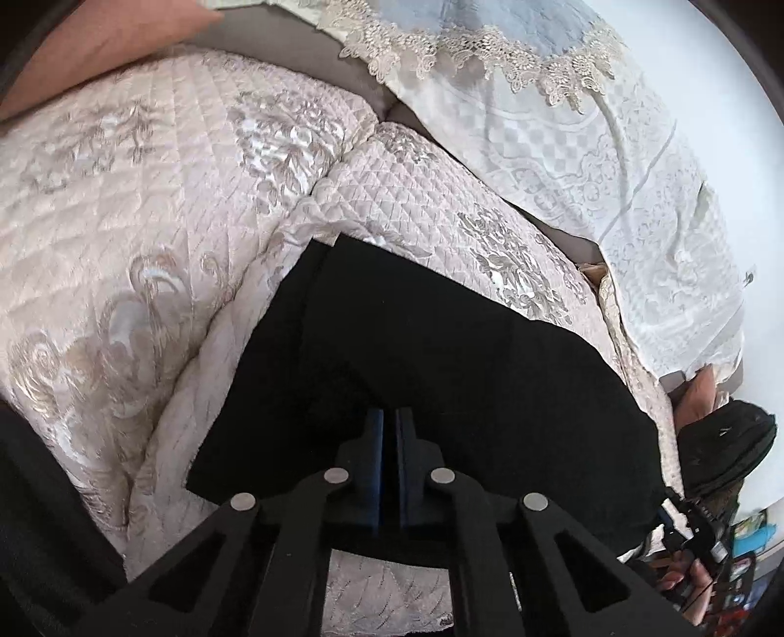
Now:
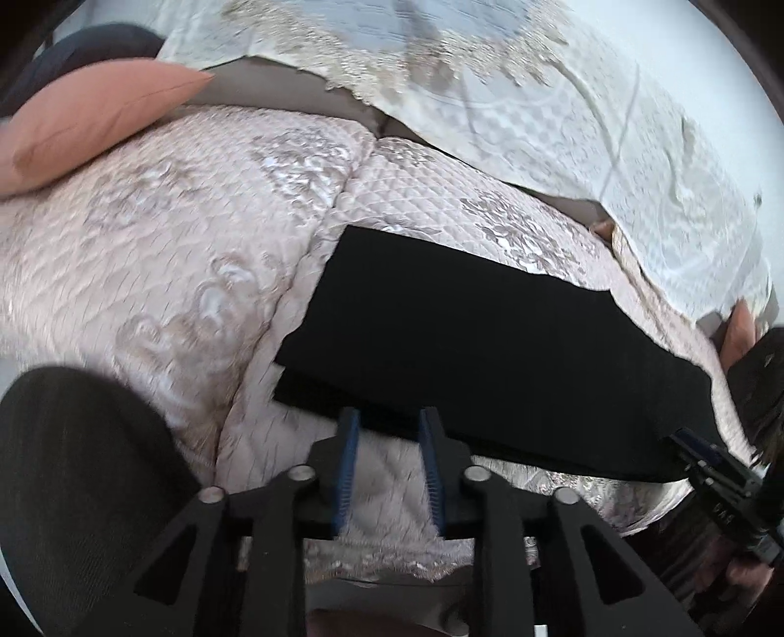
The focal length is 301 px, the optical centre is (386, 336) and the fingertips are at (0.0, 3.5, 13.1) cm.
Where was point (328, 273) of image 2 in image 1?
[281, 294]
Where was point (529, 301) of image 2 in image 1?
[517, 348]
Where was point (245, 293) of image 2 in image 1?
[170, 310]
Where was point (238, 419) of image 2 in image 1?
[149, 489]
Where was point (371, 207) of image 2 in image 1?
[354, 204]
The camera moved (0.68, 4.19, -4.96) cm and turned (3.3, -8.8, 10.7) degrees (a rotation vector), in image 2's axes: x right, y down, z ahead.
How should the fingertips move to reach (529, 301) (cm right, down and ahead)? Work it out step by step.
Same point in image 1: (517, 348)
Lens distortion: small
Corrected for the turn = (517, 348) rotated by (-3.3, 8.8, -10.7) degrees = (578, 336)
Parallax in x = 578 - 529 = 49 px
Pixels from centre = 578 - 386 = 192 px
Depth = (focal length * move right - pixels from centre * move ahead) / parallax = (301 * 0.68 - 192 * (-4.96)) / 49 = (204.68 - (-952.32)) / 49 = 1157 / 49 = 23.6 cm
Right of the camera ≈ 12.2 cm
Down from the camera ≈ -3.0 cm
Offset = (right, down, depth) - fingertips = (12.2, -3.0, 23.6) - (0.0, 3.5, 13.1) = (12.2, -6.5, 10.5) cm
Between the fingers? no
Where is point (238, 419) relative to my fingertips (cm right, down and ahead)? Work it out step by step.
Same point in image 1: (149, 489)
Lens distortion: too large to triangulate
Estimated depth ≈ 14.3 cm
Right of the camera ≈ -7.9 cm
Down from the camera ≈ 4.4 cm
Offset = (right, down, depth) - fingertips = (-7.9, 4.4, 14.3) - (0.0, 3.5, 13.1) = (-7.9, 0.9, 1.2) cm
Between the fingers? no
